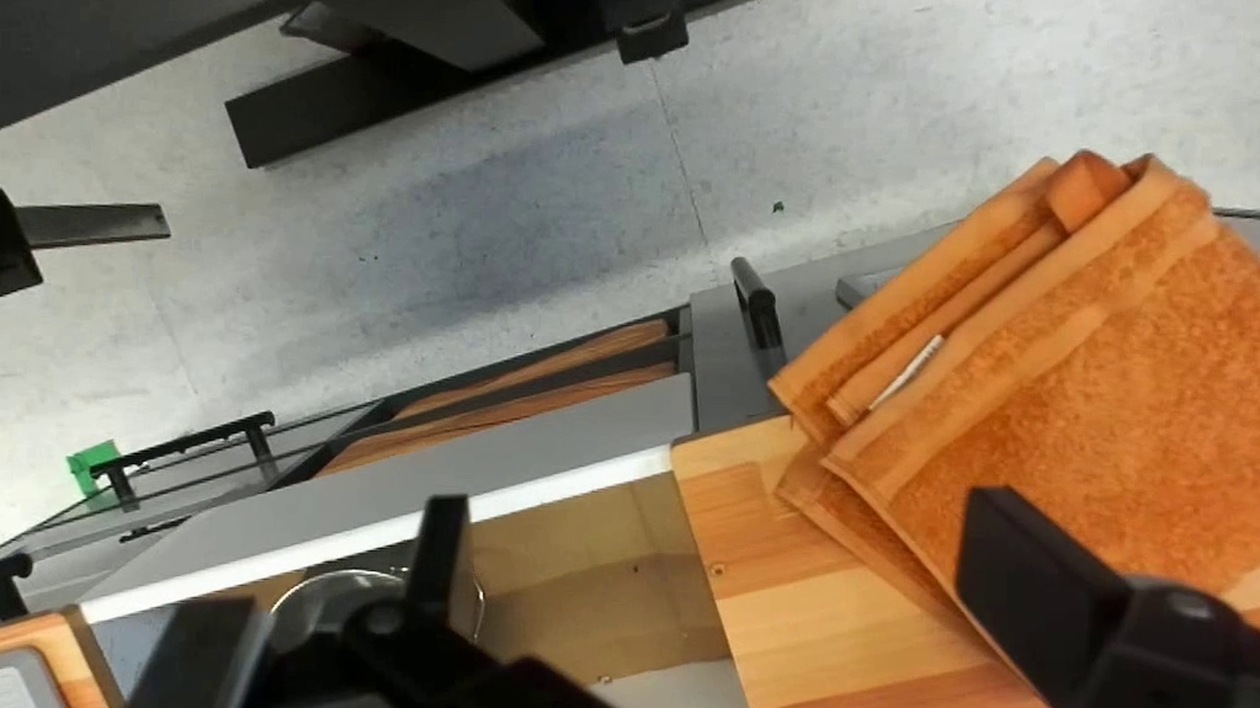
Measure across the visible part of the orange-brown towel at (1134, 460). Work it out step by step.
Real span ~ 15.0 cm
Opposite edges: (988, 302), (1240, 574)
Apparent span = sqrt((1240 - 988)**2 + (574 - 302)**2) = 371 px
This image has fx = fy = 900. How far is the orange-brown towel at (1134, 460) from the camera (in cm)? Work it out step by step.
Distance = focal length * real span / apparent span = 900 * 15.0 / 371 = 36.4 cm
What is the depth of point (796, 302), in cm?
67.0
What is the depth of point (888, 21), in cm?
86.9
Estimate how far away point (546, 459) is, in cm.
45.8
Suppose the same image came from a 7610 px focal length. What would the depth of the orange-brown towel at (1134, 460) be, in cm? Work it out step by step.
Distance = focal length * real span / apparent span = 7610 * 15.0 / 371 = 307.7 cm
